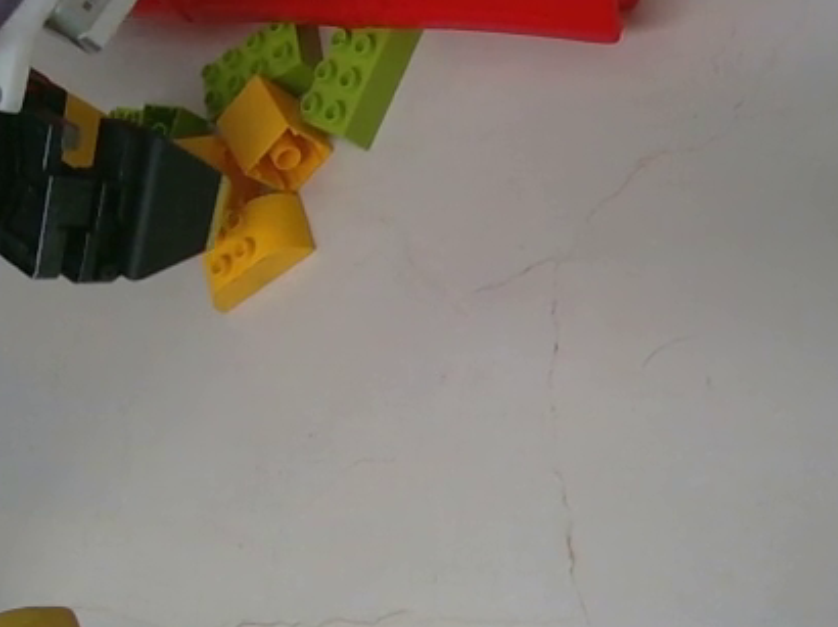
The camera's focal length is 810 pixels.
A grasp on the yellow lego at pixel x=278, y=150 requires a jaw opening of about 4.9 centimeters.
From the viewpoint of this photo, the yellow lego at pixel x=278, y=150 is 36.9 centimeters away.
